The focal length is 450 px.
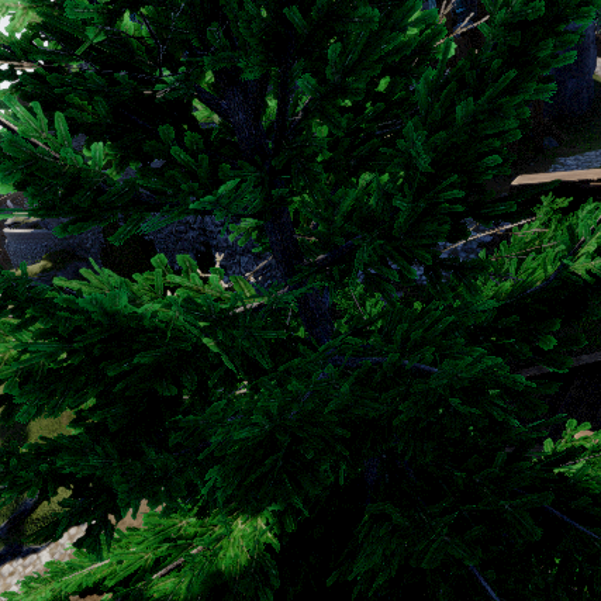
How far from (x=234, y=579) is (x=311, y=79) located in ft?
7.84

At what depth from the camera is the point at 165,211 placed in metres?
2.08

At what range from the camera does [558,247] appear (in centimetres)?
358

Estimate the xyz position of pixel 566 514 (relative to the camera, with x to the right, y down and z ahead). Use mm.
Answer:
(1141, 923, 1857)

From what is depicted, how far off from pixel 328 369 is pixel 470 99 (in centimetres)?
100

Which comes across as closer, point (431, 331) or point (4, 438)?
point (431, 331)

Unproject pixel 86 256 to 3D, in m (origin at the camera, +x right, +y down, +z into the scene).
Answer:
(-13.45, -2.58, 28.51)

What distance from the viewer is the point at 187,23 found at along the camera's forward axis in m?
2.11

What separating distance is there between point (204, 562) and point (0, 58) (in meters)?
2.84

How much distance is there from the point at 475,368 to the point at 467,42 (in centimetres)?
1859

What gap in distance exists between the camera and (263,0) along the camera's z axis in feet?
5.69

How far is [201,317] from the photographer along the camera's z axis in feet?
5.91

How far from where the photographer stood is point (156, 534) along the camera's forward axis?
2.48 meters

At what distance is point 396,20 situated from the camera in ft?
6.27

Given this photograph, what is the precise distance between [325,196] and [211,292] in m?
0.97

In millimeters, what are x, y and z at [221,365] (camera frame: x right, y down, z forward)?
(-342, 288, 1919)

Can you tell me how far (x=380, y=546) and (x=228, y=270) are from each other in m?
15.9

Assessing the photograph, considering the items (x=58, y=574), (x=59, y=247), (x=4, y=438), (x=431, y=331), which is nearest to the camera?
(x=431, y=331)

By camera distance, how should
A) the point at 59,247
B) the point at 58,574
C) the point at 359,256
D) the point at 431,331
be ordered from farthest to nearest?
the point at 59,247 > the point at 58,574 > the point at 359,256 > the point at 431,331

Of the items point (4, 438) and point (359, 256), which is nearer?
point (359, 256)

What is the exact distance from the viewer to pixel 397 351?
6.09ft

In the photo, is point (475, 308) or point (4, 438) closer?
point (475, 308)

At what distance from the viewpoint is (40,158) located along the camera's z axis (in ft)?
5.39
